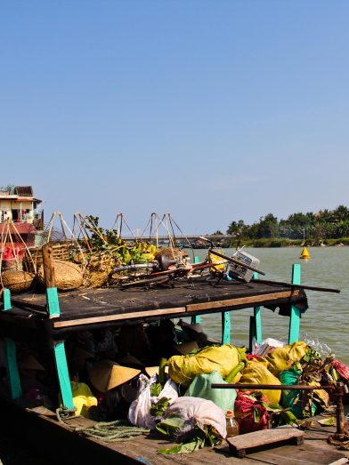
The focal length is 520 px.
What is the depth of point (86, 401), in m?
4.896
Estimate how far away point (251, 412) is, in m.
4.301
